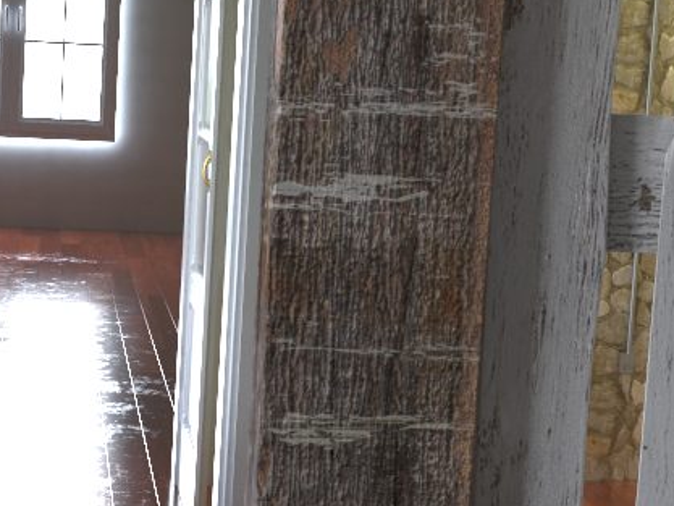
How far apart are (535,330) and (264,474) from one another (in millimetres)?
263

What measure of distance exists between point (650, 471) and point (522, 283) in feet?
0.68

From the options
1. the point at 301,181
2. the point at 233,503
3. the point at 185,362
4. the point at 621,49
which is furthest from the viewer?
the point at 621,49

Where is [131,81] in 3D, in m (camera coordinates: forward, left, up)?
(10.72, 1.55, 1.30)

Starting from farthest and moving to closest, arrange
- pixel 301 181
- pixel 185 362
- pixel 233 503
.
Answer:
pixel 185 362 → pixel 233 503 → pixel 301 181

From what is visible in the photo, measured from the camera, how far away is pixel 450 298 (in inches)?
46.1

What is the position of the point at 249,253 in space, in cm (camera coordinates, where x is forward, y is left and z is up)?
(345, 21, 0)

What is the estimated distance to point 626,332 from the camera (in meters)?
5.06

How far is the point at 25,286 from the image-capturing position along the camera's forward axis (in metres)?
8.18

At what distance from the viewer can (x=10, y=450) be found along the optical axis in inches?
195

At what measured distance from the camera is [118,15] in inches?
414

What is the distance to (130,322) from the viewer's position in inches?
289

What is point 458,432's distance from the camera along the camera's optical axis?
3.90 ft

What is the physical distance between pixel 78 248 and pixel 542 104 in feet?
29.0

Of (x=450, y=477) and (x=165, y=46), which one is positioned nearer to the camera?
(x=450, y=477)

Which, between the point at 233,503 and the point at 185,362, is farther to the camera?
the point at 185,362

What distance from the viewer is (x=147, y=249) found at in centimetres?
996

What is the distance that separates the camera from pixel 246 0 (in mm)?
3383

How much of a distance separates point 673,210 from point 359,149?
292 millimetres

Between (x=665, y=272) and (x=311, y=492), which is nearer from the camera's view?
(x=311, y=492)

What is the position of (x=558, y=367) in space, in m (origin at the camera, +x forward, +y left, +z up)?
(1.24, -0.19, -0.10)

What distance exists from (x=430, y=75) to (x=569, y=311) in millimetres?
246

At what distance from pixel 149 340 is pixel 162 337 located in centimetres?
11
